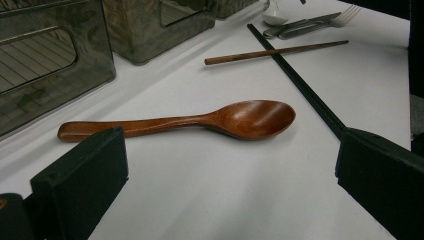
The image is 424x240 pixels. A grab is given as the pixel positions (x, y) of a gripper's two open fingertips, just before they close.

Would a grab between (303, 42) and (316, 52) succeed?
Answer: No

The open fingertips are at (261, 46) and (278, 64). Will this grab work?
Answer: Yes

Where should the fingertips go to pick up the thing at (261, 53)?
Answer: [[261, 49], [274, 60]]

